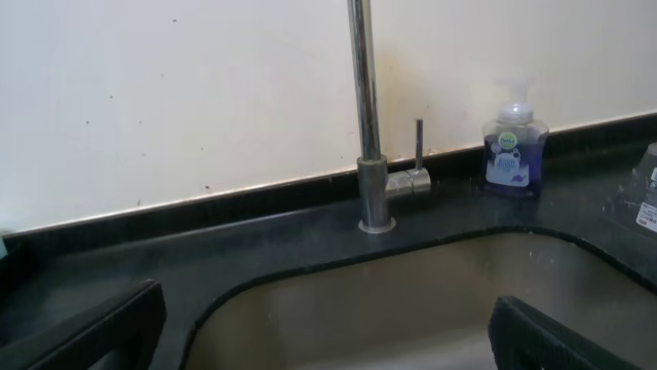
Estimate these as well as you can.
<question>If a strip of tape covers one side edge of the picture far enough to hide the tall faucet at (x=366, y=123) but not the purple soap bottle at (x=513, y=150), which edge is it on: left or right?</question>
<answer>left</answer>
<question>To fix the centring error on the purple soap bottle at (x=513, y=150), should the camera be rotated left or right?</question>
<answer>right</answer>
